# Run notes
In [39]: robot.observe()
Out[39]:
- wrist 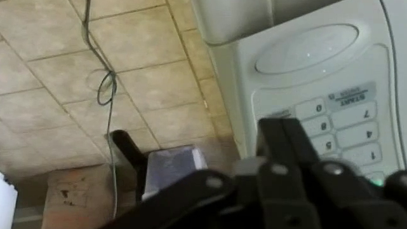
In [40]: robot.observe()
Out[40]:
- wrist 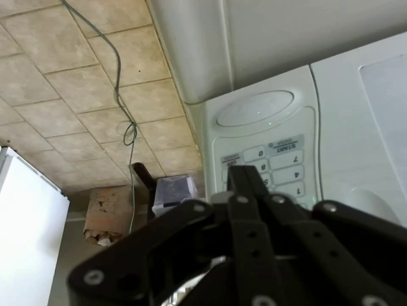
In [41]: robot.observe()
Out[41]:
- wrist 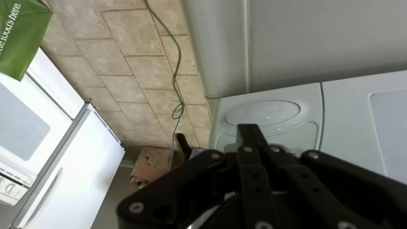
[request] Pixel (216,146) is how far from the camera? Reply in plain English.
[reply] The depth of pixel (216,146) is 8.0 inches.
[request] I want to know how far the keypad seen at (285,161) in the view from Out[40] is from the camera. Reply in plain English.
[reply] In camera coordinates, the keypad seen at (285,161) in the view from Out[40] has a depth of 8.9 inches.
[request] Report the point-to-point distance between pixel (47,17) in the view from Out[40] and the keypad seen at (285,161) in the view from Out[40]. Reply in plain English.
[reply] A string stretched from pixel (47,17) in the view from Out[40] to the keypad seen at (285,161) in the view from Out[40] would measure 54.2 inches.
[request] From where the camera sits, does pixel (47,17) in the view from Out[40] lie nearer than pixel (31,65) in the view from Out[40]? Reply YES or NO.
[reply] YES
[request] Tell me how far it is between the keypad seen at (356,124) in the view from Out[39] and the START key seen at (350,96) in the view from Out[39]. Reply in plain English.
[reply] Measured point to point, the keypad seen at (356,124) in the view from Out[39] and the START key seen at (350,96) in the view from Out[39] are 0.7 inches apart.
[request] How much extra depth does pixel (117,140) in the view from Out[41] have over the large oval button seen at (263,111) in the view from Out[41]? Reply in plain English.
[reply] The difference in camera distance, pixel (117,140) in the view from Out[41] minus the large oval button seen at (263,111) in the view from Out[41], is 93.1 inches.
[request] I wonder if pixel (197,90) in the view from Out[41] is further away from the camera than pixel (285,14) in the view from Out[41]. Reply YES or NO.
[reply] YES
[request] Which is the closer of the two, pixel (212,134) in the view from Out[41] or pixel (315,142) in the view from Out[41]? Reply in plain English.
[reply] Pixel (212,134) in the view from Out[41] and pixel (315,142) in the view from Out[41] differ in depth, and the closer of them is pixel (315,142) in the view from Out[41].
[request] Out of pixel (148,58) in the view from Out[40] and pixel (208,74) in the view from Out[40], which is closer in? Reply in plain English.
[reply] When pixel (148,58) in the view from Out[40] and pixel (208,74) in the view from Out[40] are compared by distance to the camera, the closer is pixel (208,74) in the view from Out[40].
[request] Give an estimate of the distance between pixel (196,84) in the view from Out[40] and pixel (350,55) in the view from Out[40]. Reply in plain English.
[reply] In the real scene, pixel (196,84) in the view from Out[40] and pixel (350,55) in the view from Out[40] are separated by 5.1 inches, point to point.
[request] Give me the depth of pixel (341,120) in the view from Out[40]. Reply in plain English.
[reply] The range from the camera to pixel (341,120) in the view from Out[40] is 8.8 inches.
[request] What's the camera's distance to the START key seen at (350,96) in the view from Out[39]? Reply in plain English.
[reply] The z-distance from the camera to the START key seen at (350,96) in the view from Out[39] is 10.2 inches.
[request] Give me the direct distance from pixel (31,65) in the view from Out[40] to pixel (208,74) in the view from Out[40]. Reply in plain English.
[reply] The estimated distance from pixel (208,74) in the view from Out[40] to pixel (31,65) in the view from Out[40] is 58.8 inches.
